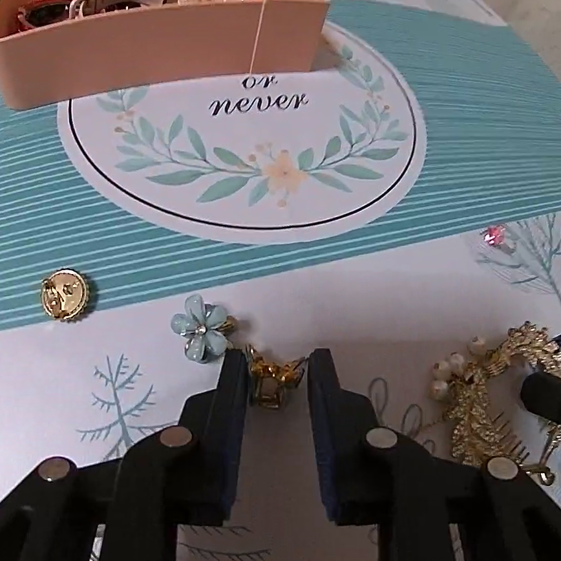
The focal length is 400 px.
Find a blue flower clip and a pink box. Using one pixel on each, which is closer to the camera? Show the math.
Blue flower clip: at (200, 332), depth ≈ 13.2 cm
Pink box: at (157, 38), depth ≈ 16.4 cm
Compare the depths: 13.2 < 16.4
Answer: blue flower clip
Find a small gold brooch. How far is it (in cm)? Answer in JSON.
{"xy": [273, 379], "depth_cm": 12.7}
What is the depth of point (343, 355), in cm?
14.1
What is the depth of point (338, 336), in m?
0.144
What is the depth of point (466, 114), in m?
0.227
